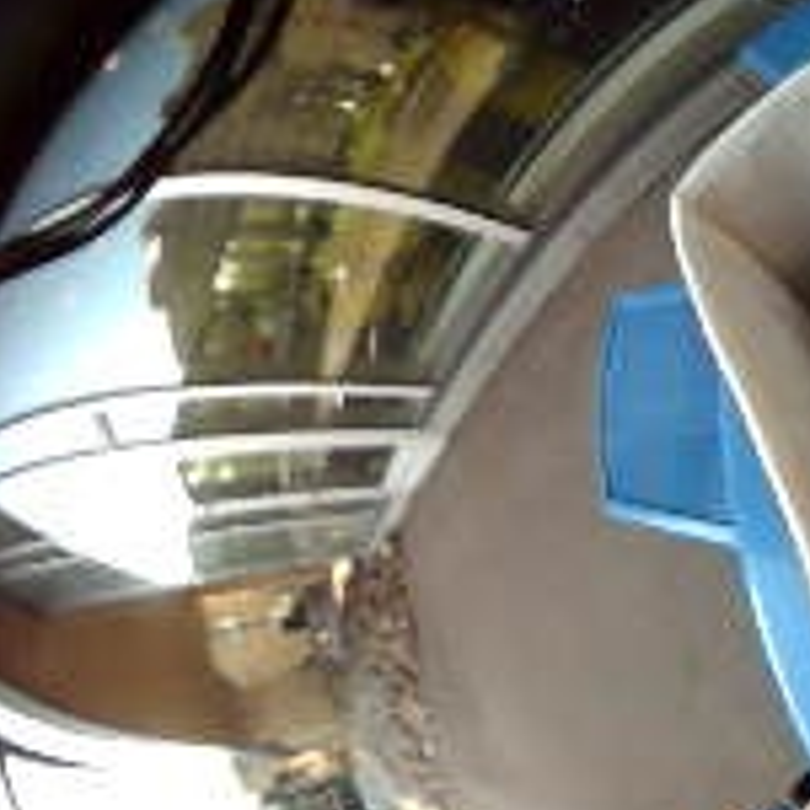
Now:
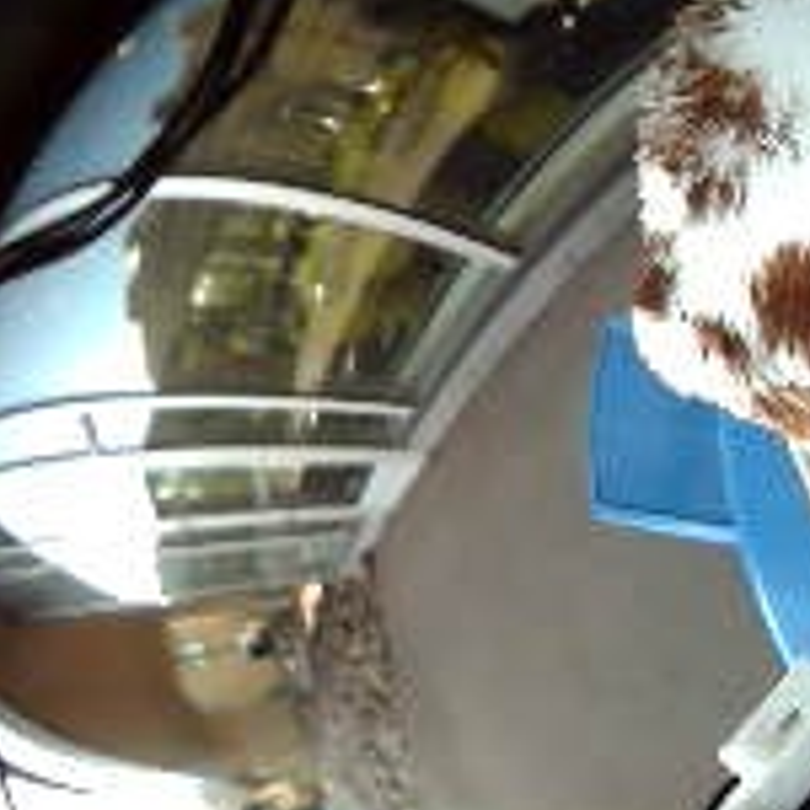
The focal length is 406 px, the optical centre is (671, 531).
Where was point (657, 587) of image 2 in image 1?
[675, 575]
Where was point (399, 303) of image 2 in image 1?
[417, 283]
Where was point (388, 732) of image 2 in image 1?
[415, 705]
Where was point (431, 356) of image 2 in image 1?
[449, 337]
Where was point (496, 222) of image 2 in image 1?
[509, 198]
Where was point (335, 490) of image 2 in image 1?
[358, 472]
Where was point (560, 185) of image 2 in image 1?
[572, 155]
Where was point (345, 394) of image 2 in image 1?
[367, 377]
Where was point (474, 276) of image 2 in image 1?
[489, 254]
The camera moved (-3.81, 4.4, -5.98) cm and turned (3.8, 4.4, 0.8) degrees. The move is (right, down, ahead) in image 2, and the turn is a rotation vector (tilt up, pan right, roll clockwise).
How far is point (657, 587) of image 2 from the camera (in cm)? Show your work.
In image 1: (675, 575)
Lens distortion: small
Corrected for the turn = (675, 575) rotated by (-3.8, -4.4, -0.8) degrees = (644, 603)
Disparity in y = 603 - 587 = 16 px
Pixels from centre = 603 - 531 = 72 px
Depth = (focal length * move down - pixels from centre * move ahead) / disparity = (406 * 4.4 - 72 * (-5.98)) / 16 = (1786.4 - (-430.56)) / 16 = 2216.96 / 16 = 138.6 cm
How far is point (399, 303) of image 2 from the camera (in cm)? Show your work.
In image 1: (417, 283)
Lens distortion: too large to triangulate
Estimated depth ≈ 145.2 cm
